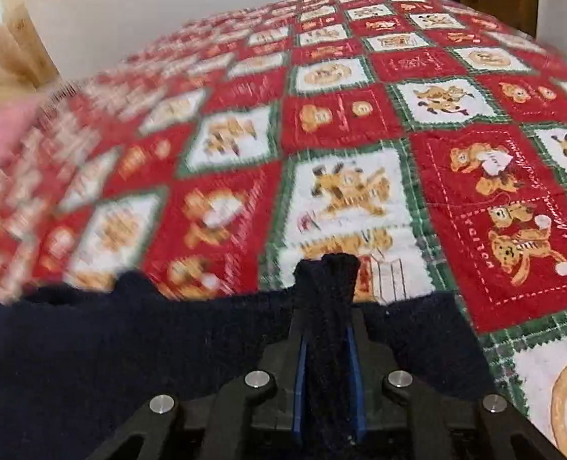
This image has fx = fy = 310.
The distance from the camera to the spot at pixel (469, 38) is 12 in.
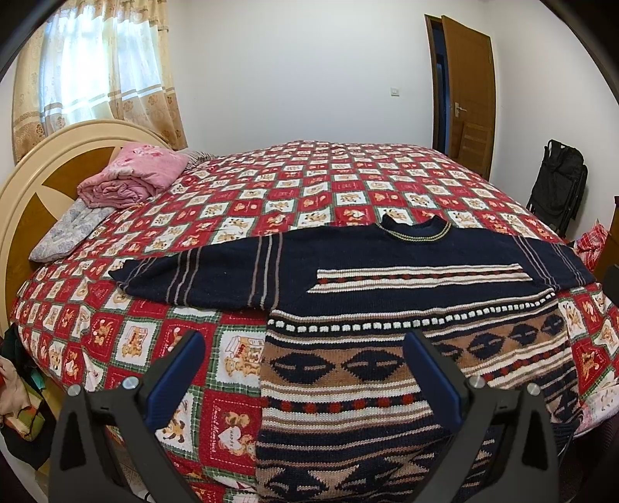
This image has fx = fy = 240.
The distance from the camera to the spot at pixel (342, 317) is 11 in.
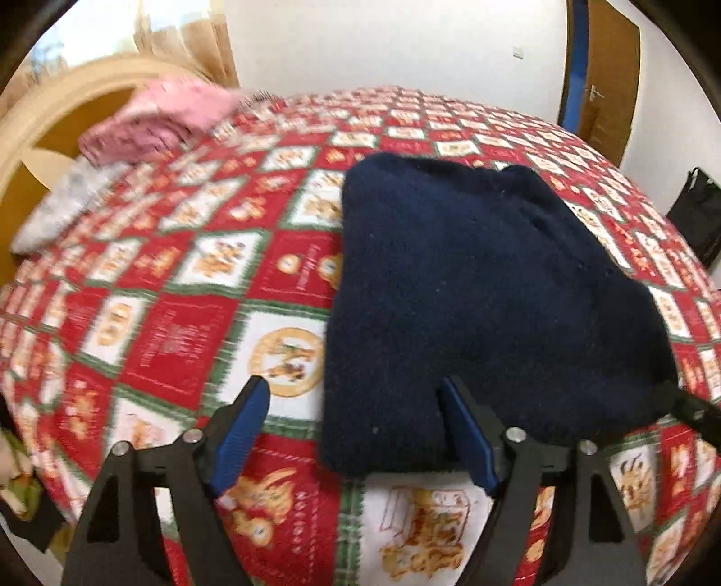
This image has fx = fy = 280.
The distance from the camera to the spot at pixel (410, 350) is 5 in.
